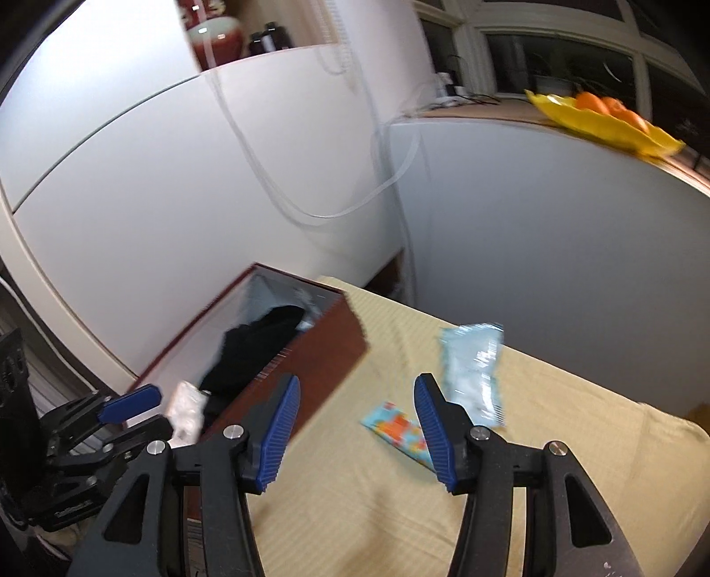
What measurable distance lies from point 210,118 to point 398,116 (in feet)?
1.286

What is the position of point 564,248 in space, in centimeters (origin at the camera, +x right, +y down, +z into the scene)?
(37.6, -8.1, 39.0)

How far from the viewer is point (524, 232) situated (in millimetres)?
437

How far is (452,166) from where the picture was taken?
46.1 cm

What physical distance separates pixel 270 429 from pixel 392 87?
0.640 m

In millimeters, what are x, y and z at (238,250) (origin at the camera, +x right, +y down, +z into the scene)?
(-169, -57, 377)

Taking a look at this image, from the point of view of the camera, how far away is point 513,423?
0.213m

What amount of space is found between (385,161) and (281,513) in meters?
0.615

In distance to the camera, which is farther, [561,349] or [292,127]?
[561,349]

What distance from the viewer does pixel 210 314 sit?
0.344 meters

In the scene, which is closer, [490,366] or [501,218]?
[490,366]

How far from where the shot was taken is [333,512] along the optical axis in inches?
7.70

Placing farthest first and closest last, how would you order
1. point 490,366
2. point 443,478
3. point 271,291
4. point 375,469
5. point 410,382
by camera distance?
point 271,291
point 410,382
point 490,366
point 375,469
point 443,478

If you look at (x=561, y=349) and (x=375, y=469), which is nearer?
(x=375, y=469)

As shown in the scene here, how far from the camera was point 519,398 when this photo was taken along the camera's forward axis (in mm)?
228

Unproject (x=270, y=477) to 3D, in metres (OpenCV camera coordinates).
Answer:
(-0.025, 0.055, 0.064)

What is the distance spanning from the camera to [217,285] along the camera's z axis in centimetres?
36.6

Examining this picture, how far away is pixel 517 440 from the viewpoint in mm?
198

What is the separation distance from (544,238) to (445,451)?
488 mm

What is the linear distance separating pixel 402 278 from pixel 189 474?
73.0cm

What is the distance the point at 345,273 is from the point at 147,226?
15.04 inches

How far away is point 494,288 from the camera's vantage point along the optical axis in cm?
56.6

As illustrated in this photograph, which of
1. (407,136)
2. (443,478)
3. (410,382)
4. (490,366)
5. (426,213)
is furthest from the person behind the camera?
(426,213)
